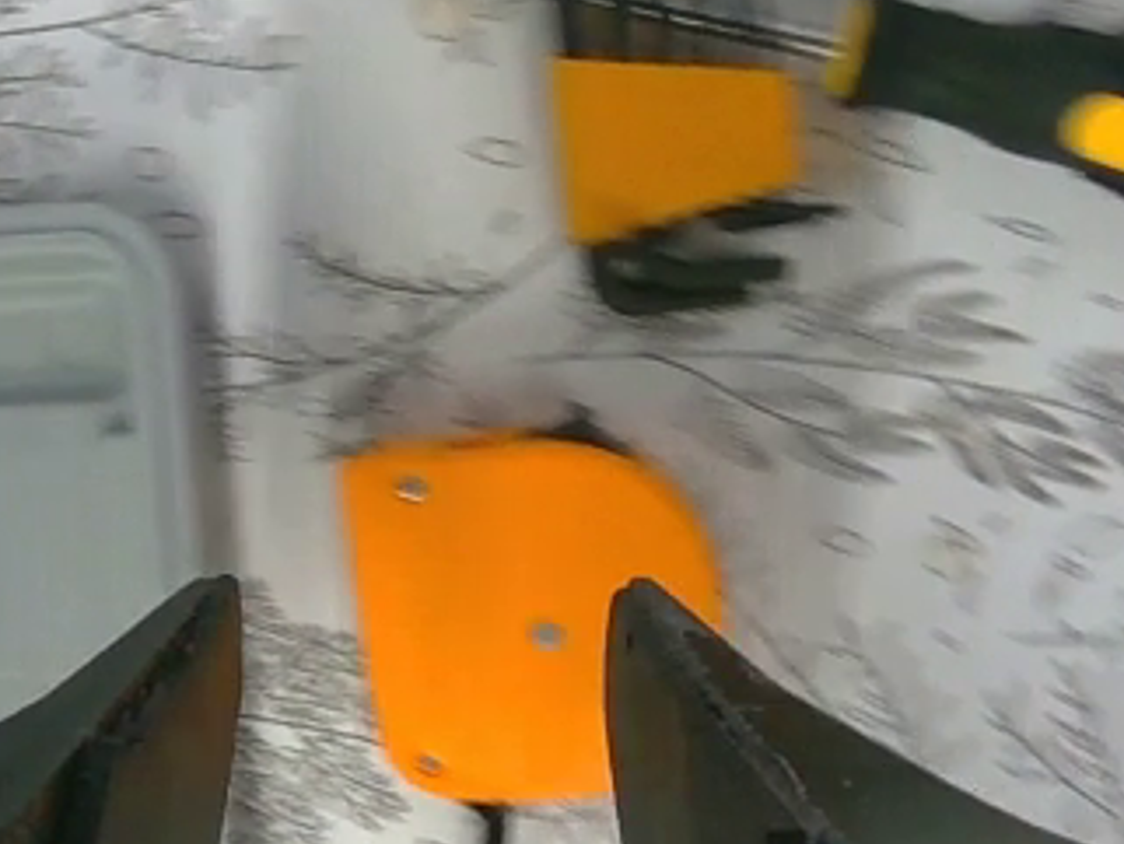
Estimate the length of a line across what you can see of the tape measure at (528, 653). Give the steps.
Actual size ≈ 5.9 cm
Endpoints: (528, 439), (528, 803)
Size in the image = 803 - 439 = 364 px
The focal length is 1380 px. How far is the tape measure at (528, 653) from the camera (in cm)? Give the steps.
Distance from the camera = focal length * actual size / size in the image = 1380 * 5.9 / 364 = 22.4 cm
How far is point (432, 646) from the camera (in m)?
0.22
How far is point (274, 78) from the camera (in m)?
0.23
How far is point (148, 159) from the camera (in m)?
0.23
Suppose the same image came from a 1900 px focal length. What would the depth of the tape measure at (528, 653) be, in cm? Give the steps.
Distance from the camera = focal length * actual size / size in the image = 1900 * 5.9 / 364 = 30.8 cm
